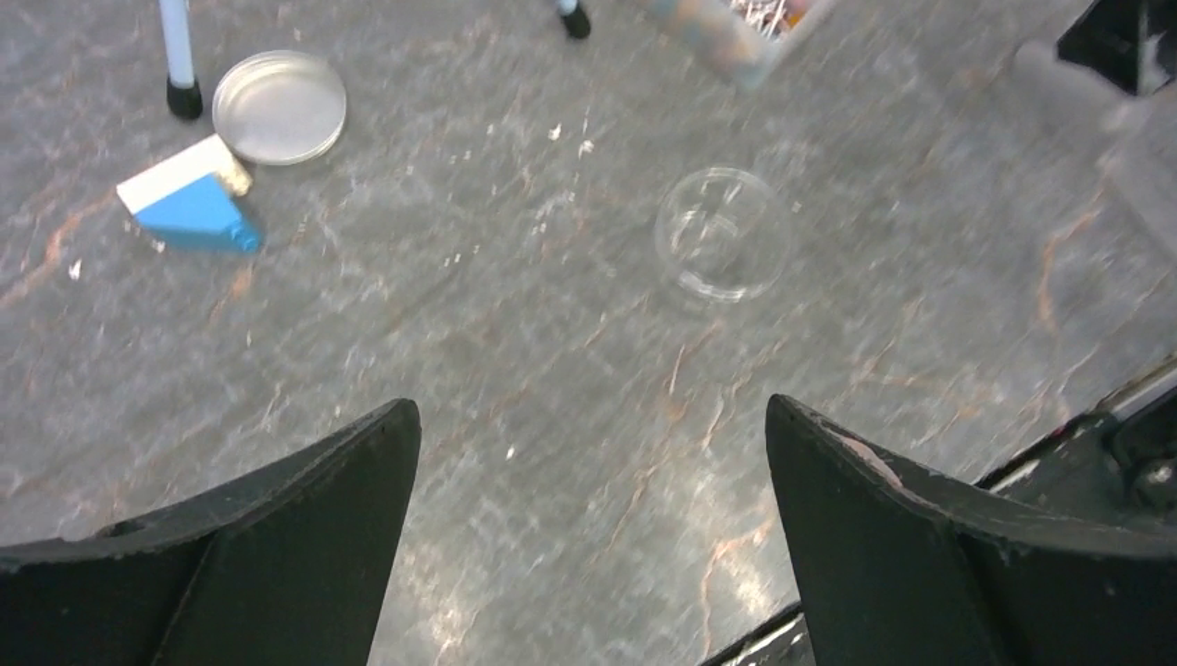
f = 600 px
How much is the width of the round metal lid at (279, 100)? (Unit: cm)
About 8.3 cm
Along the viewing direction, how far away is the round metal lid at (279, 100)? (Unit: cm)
About 40.5 cm
